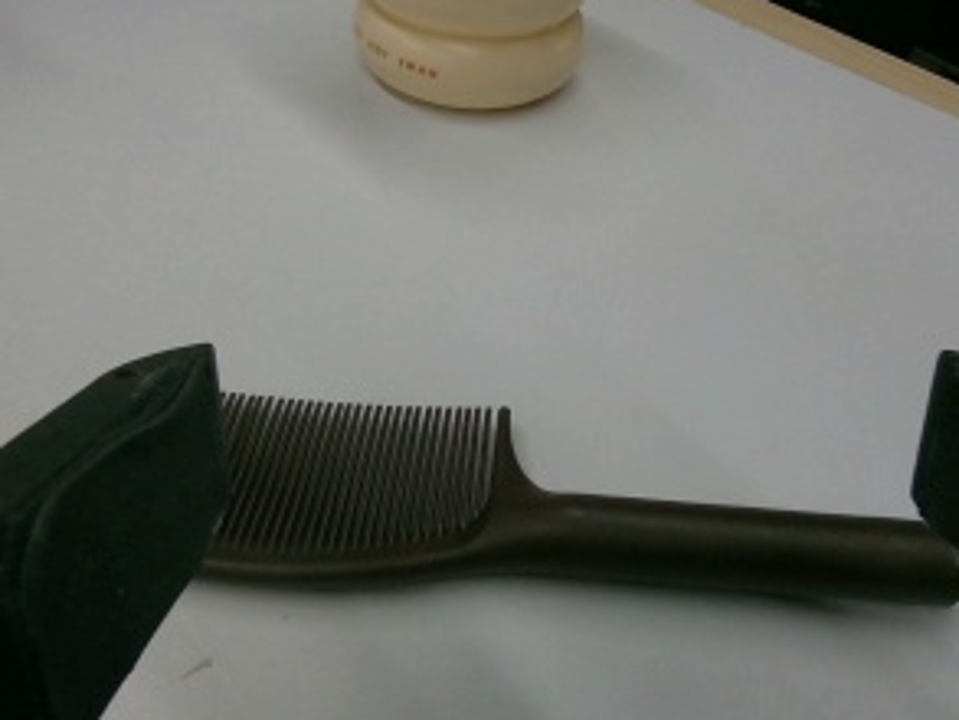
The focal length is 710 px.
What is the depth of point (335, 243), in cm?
24.0
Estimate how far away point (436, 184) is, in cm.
26.7
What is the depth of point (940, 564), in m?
0.153
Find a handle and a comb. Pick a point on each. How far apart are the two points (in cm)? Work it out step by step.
Handle: pixel (574, 535), depth ≈ 15.7 cm
Comb: pixel (381, 492), depth ≈ 16.8 cm
Difference across the image ≈ 4.5 cm
Depth difference = 16.8 - 15.7 = 1.1 cm
Distance = √(difference across the image² + depth difference²) = √(4.5² + 1.1²) = 4.6 cm
